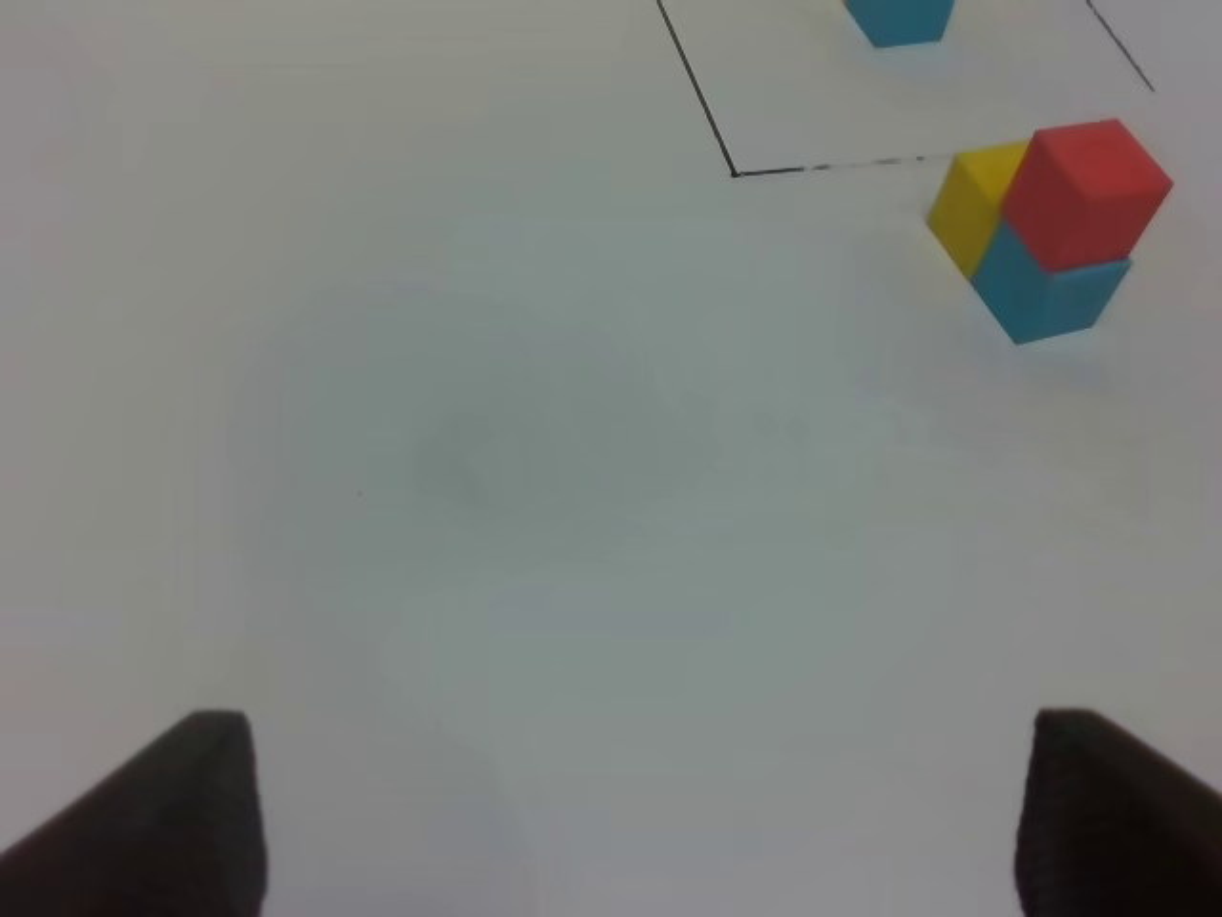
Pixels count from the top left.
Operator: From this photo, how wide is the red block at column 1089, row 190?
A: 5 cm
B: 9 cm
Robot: A: 5 cm
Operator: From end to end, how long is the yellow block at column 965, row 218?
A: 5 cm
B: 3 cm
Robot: A: 5 cm
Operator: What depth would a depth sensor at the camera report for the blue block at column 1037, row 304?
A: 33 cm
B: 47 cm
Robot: B: 47 cm
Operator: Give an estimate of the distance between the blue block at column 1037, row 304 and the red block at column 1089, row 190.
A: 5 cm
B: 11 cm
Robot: A: 5 cm
